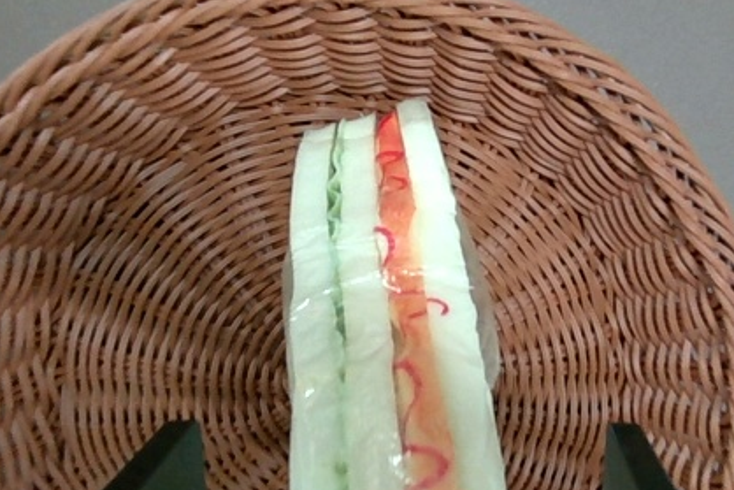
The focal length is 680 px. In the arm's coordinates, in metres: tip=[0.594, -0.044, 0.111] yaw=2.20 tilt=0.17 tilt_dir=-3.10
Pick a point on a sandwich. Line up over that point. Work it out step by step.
Sandwich: at (394, 348)
Spot straight below the gripper: (409, 434)
Gap right in the image ≈ -0.002 m
Gap up in the image ≈ 0.020 m
Image right, in the arm's axes = (cos(yaw), sin(yaw)) = (cos(2.20), sin(2.20)) = (-0.589, 0.808)
Image up, in the arm's axes = (-sin(yaw), cos(yaw)) = (-0.808, -0.589)
Move = gap right × image right + gap up × image up = -0.002 × (-0.589, 0.808) + 0.020 × (-0.808, -0.589) = (-0.015, -0.013) m
Target = tip + move = (0.594, -0.044) + (-0.015, -0.013) = (0.579, -0.057) m
Distance to move = √((-0.015)² + (-0.013)²) = 0.01985 m
Lined up before moving (within 0.02 m)? 0.01985 < 0.02, so yes
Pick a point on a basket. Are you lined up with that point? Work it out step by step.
Basket: at (104, 260)
Spot straight below the gripper: (409, 434)
Gap right in the image ≈ -0.109 m
Gap up in the image ≈ 0.035 m
Image right, in the arm's axes = (cos(yaw), sin(yaw)) = (cos(2.20), sin(2.20)) = (-0.589, 0.808)
Image up, in the arm's axes = (-sin(yaw), cos(yaw)) = (-0.808, -0.589)
Move = gap right × image right + gap up × image up = -0.109 × (-0.589, 0.808) + 0.035 × (-0.808, -0.589) = (0.036, -0.109) m
Target = tip + move = (0.594, -0.044) + (0.036, -0.109) = (0.630, -0.153) m
Distance to move = √(0.036² + (-0.109)²) = 0.115 m
Lined up (within 0.02 m)? 0.115 ≥ 0.02, so no
